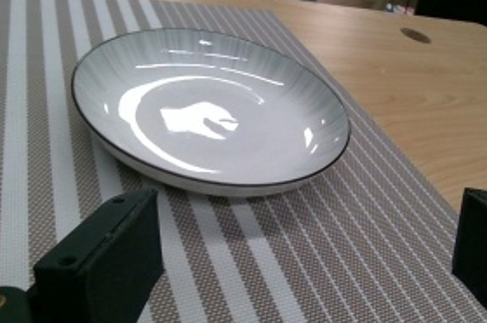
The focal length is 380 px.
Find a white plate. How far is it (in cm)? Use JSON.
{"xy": [206, 110], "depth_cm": 27.7}
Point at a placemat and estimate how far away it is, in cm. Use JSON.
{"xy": [308, 301], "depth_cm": 18.9}
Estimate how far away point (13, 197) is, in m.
0.188
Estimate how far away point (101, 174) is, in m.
0.213
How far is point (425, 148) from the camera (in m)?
0.327
